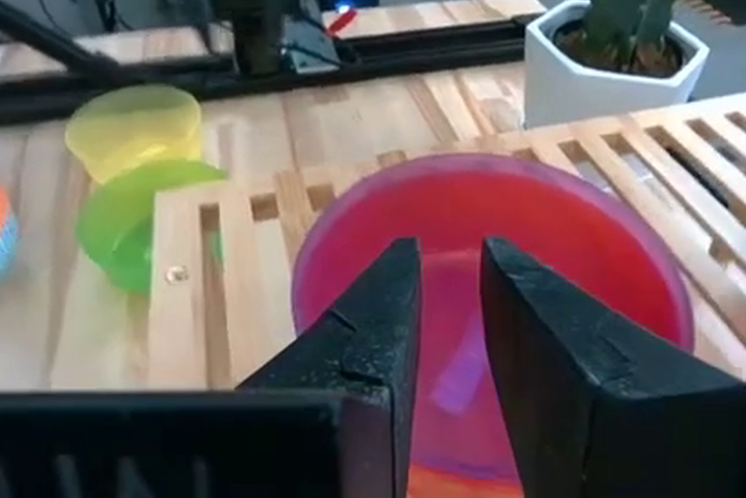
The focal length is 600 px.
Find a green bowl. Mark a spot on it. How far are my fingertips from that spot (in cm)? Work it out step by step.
Where the fingertips would meet: at (463, 270), depth ≈ 10.9 cm
Green bowl: at (115, 219), depth ≈ 48.4 cm
Ahead = object depth - fingertip depth = 48.4 - 10.9 = 37.5 cm
Right of the fingertips ≈ -24.8 cm
Down from the fingertips ≈ 2.3 cm
Distance = √(ahead² + right² + down²) = √(37.5² + (-24.8)² + 2.3²) = 45.0 cm
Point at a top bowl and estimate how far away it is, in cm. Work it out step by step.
Position in the image: (131, 128)
Opposite edges: (69, 146), (201, 113)
Size in the image = √((201 - 69)² + (146 - 113)²) = 136 px
Physical size ≈ 11.9 cm
Depth = focal length × physical size / size in the image = 600 × 11.9 / 136 = 52.5 cm
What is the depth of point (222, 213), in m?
0.276
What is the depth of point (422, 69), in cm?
71.1
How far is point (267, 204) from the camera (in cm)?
28.6
